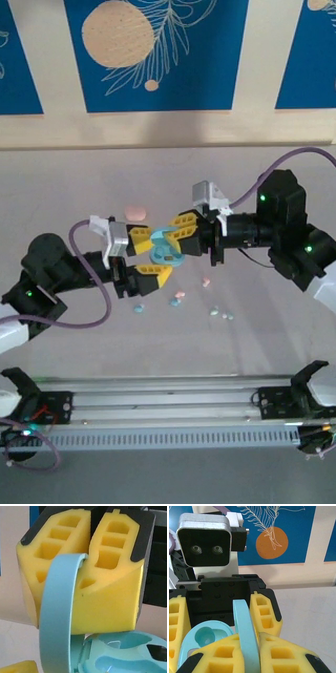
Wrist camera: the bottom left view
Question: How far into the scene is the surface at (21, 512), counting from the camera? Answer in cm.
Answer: Approx. 72.0 centimeters

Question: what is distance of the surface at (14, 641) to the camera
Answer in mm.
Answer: Approx. 676 millimeters

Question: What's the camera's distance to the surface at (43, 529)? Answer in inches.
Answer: Approx. 4.2 inches

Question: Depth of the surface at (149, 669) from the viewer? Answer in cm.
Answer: Approx. 7.1 centimeters

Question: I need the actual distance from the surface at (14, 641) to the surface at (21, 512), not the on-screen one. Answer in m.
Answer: Approx. 0.401 meters

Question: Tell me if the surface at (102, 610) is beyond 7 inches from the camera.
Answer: No

